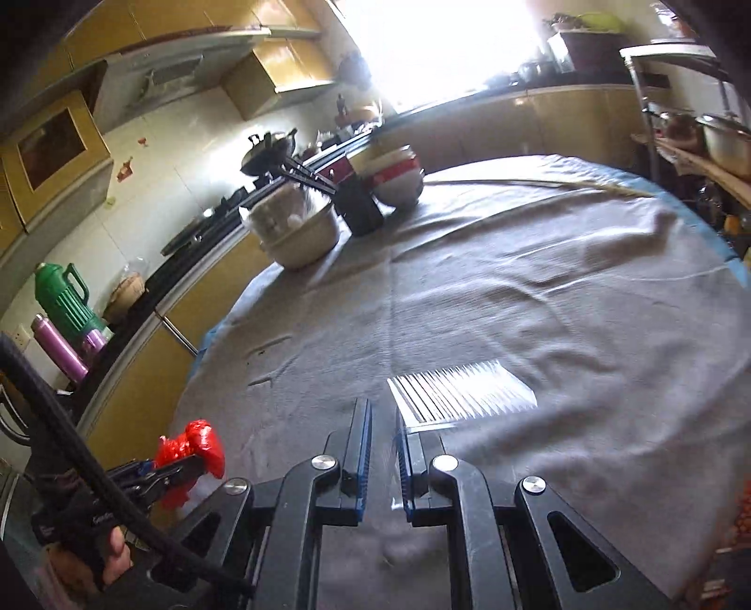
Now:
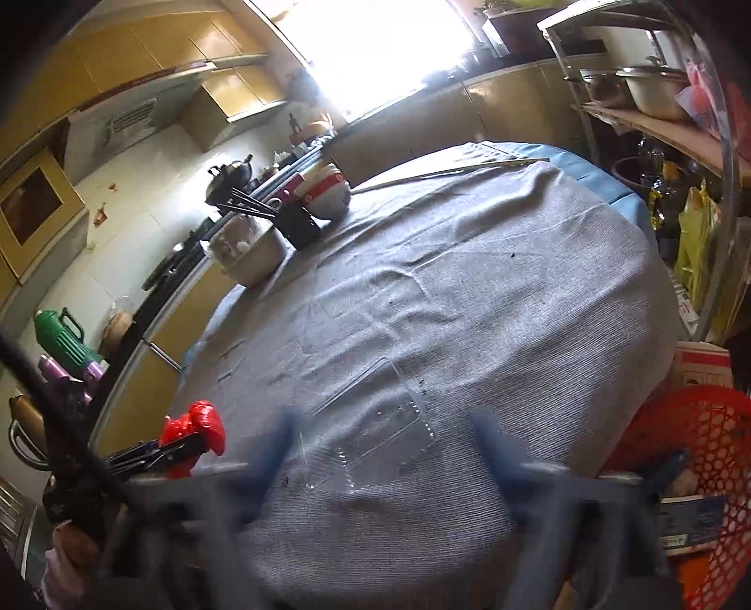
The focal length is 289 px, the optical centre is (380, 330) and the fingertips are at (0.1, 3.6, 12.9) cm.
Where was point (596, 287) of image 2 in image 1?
[737, 359]
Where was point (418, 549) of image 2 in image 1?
out of view
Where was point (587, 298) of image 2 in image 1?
[733, 370]
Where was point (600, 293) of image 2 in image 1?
[739, 366]
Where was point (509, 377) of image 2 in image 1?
[681, 450]
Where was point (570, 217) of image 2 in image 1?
[700, 272]
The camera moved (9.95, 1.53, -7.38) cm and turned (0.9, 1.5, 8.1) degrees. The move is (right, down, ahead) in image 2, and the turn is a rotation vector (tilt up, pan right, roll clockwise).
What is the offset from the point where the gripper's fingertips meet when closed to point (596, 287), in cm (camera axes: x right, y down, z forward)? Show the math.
In image 1: (737, 359)
Lens distortion: too large to triangulate
Depth ~ 15.8 cm
Right of the camera ~ 15.1 cm
Down from the camera ~ -3.0 cm
Offset = (right, down, depth) - fingertips = (15.1, -3.0, 15.8) - (0.1, 3.6, 12.9) = (15.0, -6.6, 2.9) cm
If I closed now, would that point be between the fingertips? no
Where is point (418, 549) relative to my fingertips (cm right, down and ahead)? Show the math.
In image 1: out of view, so can't triangulate
Depth ~ 12.5 cm
Right of the camera ~ 2.1 cm
Down from the camera ~ 12.1 cm
Offset = (right, down, depth) - fingertips = (2.1, 12.1, 12.5) - (0.1, 3.6, 12.9) = (2.0, 8.5, -0.4) cm
If I closed now, would that point be between the fingertips? no
